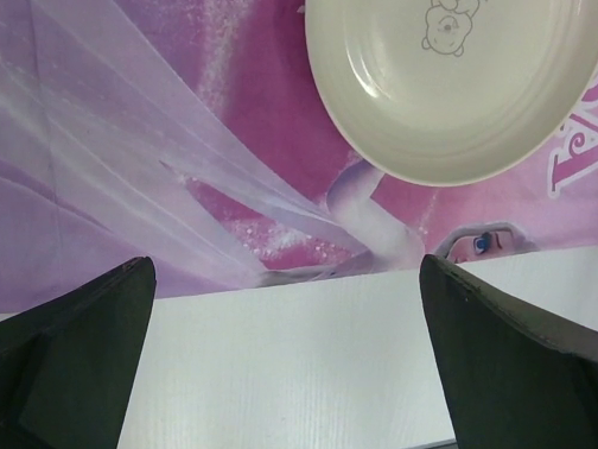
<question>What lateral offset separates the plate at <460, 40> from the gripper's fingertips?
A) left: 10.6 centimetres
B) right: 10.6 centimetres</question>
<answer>B</answer>
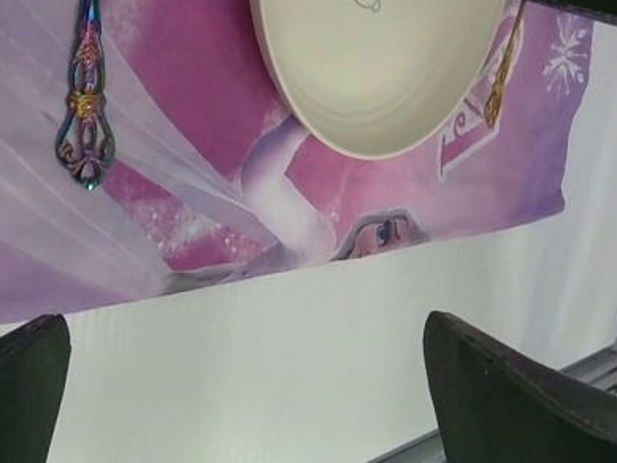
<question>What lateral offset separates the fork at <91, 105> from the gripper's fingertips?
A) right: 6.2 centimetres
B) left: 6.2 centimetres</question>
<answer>B</answer>
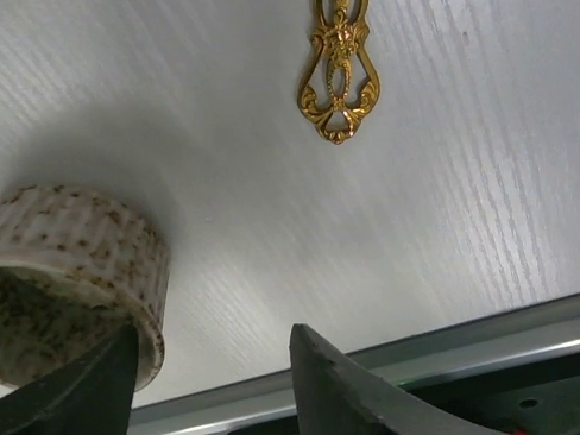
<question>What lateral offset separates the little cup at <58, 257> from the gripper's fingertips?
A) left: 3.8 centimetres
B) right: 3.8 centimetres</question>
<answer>A</answer>
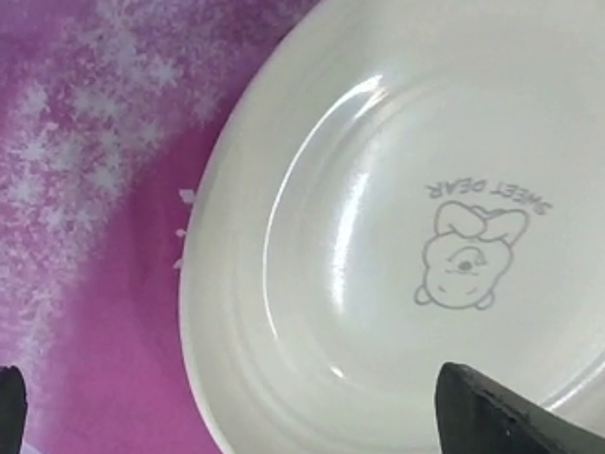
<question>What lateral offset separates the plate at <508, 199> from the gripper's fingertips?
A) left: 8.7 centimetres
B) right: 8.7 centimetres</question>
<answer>B</answer>
